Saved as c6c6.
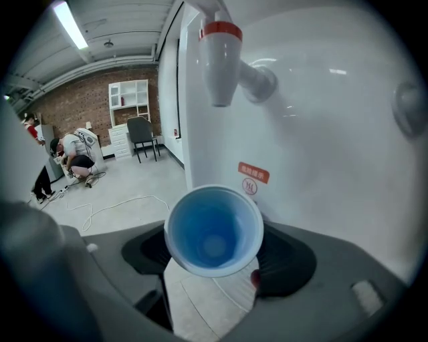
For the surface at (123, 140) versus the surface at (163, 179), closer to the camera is the surface at (163, 179).
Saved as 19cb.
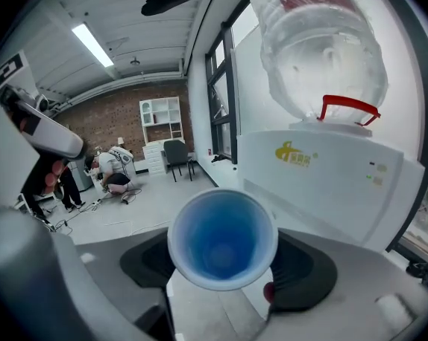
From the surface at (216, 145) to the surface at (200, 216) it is 2.34 m.
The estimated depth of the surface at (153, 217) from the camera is 1.22 m.
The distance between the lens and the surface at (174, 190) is 1.86 m.
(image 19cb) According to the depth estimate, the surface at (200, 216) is 0.09 m from the camera.
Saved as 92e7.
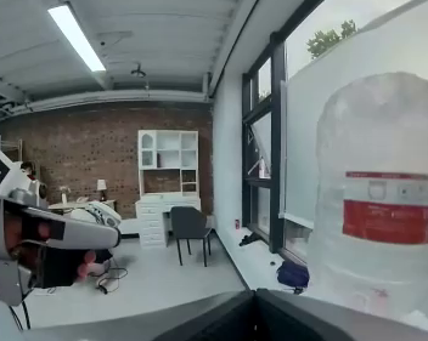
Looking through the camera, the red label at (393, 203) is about 0.16 m away.
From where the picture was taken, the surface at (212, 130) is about 3.51 m away.
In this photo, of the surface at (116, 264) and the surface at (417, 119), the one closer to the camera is the surface at (417, 119).
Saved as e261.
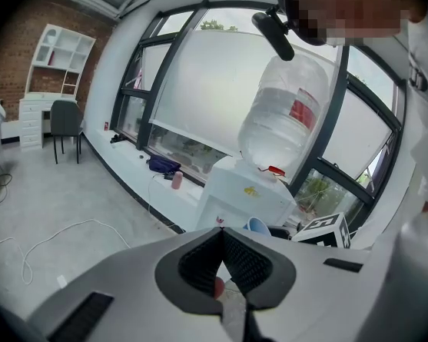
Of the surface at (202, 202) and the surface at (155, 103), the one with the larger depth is the surface at (155, 103).
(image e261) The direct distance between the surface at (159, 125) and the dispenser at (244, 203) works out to 1.30 m.
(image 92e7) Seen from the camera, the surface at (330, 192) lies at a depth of 0.26 m.
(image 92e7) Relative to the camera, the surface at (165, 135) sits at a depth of 3.21 m.
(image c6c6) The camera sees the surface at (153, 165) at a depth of 1.53 m.
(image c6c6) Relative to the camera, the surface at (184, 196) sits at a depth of 0.08 m.
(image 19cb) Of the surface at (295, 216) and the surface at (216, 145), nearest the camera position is the surface at (295, 216).
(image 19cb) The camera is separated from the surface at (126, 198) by 1.64 m.
